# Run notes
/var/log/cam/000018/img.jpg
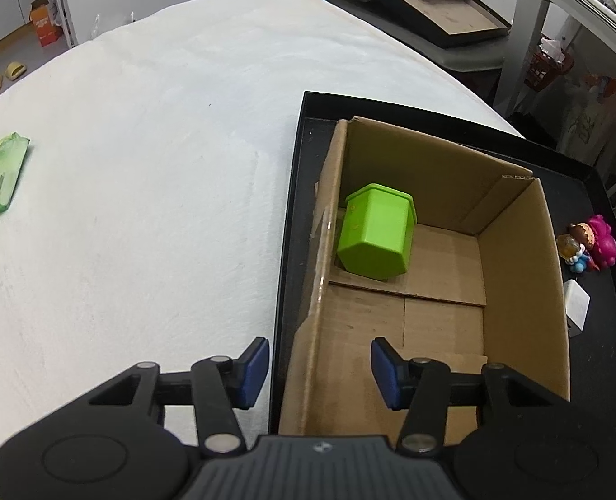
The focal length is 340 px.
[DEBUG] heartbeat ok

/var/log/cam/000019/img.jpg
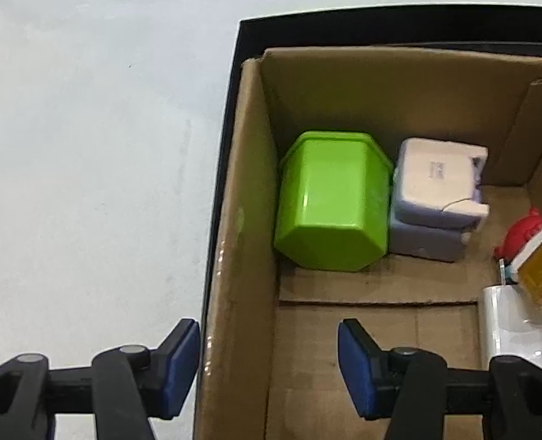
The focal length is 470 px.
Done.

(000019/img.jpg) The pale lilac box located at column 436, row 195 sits 19.4 cm from the camera.
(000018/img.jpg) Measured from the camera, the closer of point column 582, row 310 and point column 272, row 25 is point column 582, row 310.
